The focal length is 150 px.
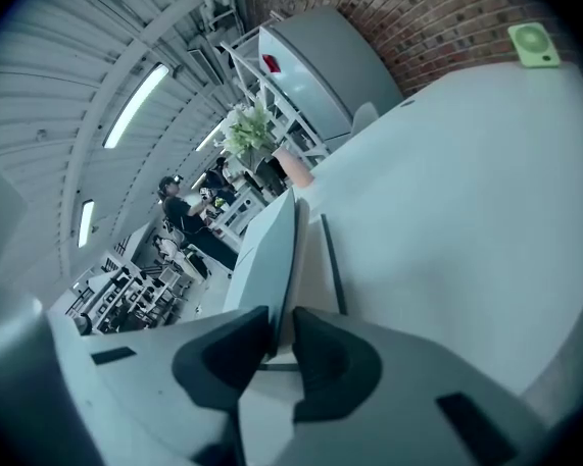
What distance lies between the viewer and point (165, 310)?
9.842 ft

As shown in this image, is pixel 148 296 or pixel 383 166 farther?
pixel 148 296

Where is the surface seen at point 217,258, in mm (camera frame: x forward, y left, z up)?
(1786, 909, -321)

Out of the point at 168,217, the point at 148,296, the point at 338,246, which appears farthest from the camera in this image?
the point at 148,296

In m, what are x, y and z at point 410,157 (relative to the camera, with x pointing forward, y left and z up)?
(0.206, -0.198, 0.123)

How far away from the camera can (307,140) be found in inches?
70.59

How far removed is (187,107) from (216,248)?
3.206 meters

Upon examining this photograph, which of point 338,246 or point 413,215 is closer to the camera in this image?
point 413,215

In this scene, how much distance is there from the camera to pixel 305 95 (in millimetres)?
887

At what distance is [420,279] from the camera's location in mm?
103

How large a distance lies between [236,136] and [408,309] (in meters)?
0.504

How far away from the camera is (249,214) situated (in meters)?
1.782

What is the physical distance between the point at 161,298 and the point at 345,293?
194.20 inches

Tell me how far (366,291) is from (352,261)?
4.0 cm

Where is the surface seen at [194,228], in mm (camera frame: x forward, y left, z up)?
(1604, 1124, 44)

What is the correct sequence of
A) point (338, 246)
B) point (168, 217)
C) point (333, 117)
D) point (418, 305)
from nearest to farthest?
point (418, 305)
point (338, 246)
point (333, 117)
point (168, 217)

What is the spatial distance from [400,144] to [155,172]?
518.3cm

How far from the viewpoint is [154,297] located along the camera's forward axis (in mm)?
3048

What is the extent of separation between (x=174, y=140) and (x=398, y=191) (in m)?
4.662

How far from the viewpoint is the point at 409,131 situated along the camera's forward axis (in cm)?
26.1

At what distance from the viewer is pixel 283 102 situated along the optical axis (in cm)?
113.7

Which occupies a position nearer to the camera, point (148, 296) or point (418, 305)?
point (418, 305)

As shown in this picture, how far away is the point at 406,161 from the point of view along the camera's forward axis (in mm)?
208
